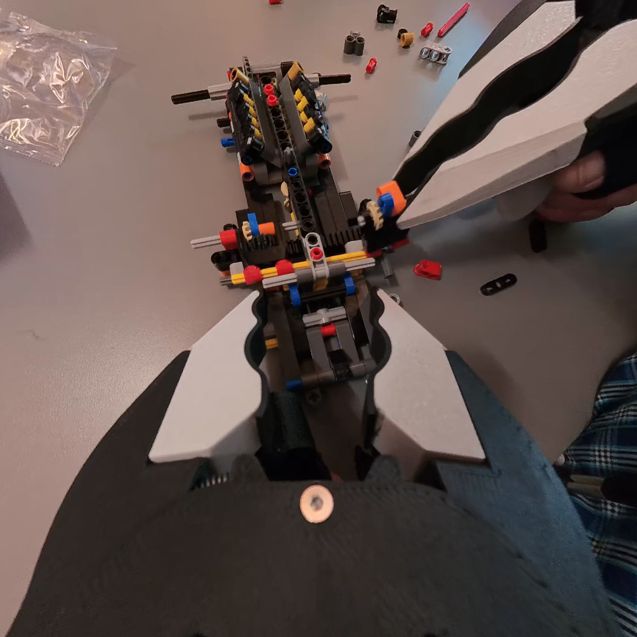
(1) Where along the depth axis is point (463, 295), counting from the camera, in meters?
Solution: It's 0.166 meters away.
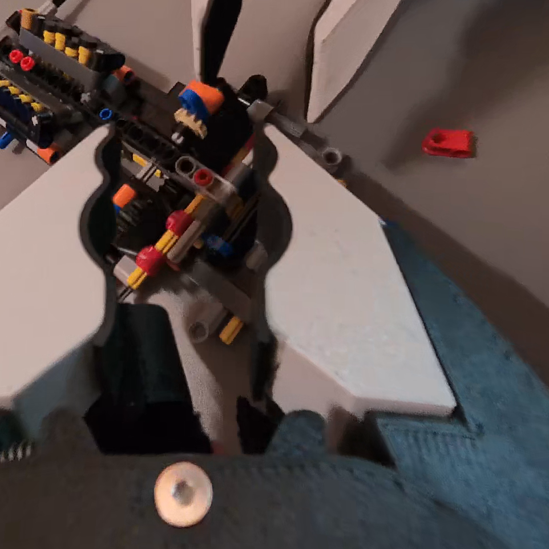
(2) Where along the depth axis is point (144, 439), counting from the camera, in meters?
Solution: It's 0.169 meters away.
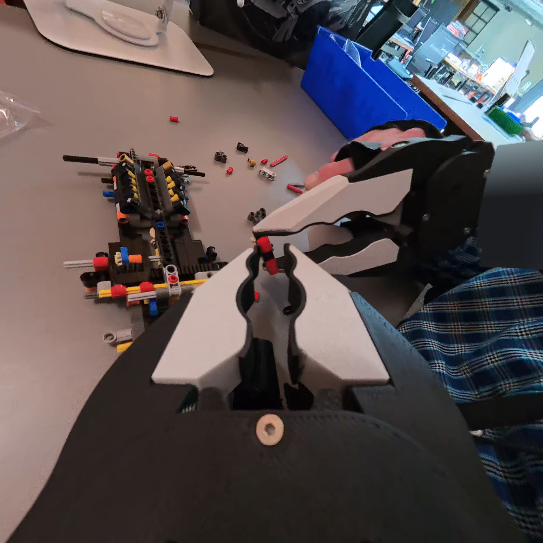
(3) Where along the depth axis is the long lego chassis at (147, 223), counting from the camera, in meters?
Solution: It's 0.199 meters away.
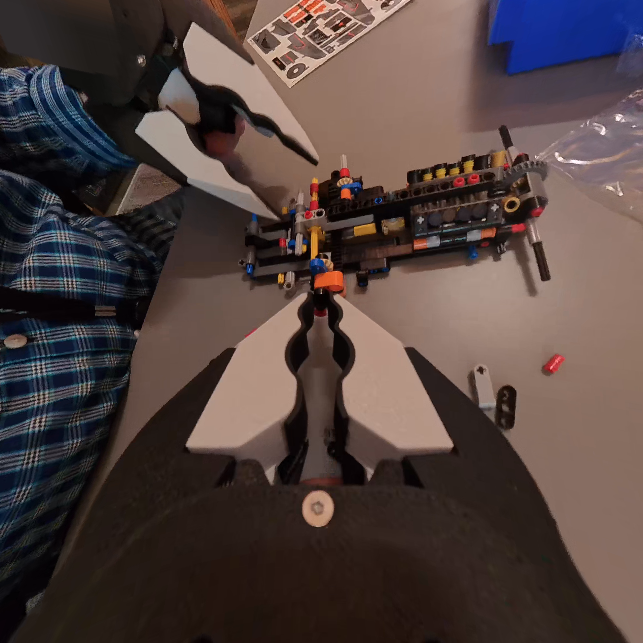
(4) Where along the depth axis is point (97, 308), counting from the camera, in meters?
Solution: It's 0.219 meters away.
